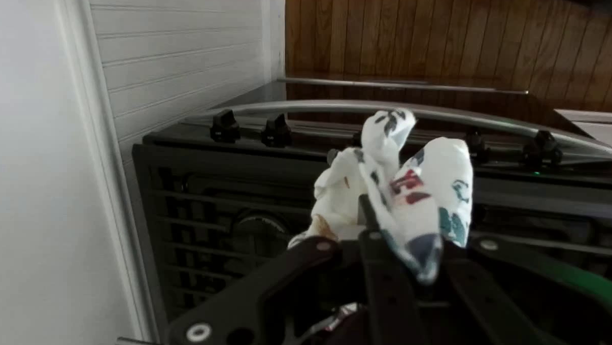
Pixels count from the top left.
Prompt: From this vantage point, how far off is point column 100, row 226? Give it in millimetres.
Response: About 663 millimetres.

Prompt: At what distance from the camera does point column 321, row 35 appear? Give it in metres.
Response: 1.367 metres, roughly.

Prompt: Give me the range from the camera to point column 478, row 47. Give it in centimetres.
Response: The camera is 125.0 centimetres from point column 478, row 47.

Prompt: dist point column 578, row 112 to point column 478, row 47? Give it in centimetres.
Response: I'd say 37.6 centimetres.

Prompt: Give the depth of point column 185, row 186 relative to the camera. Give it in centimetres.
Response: Maybe 62.2 centimetres.

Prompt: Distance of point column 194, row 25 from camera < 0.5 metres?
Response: no

